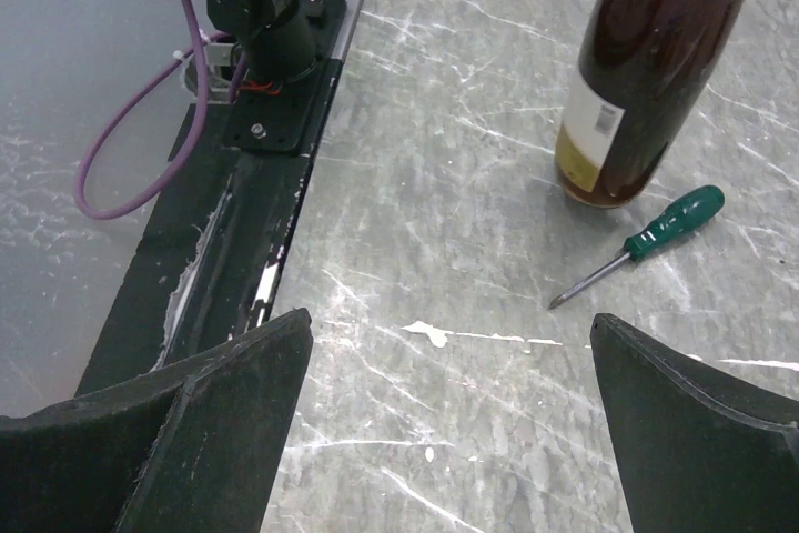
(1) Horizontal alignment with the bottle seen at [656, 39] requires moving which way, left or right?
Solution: I'd say right.
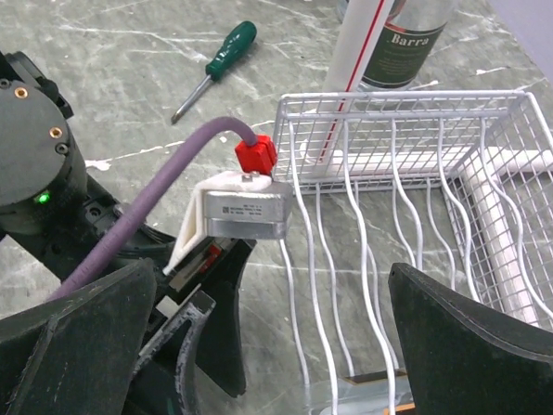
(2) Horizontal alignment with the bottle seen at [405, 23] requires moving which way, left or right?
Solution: I'd say right.
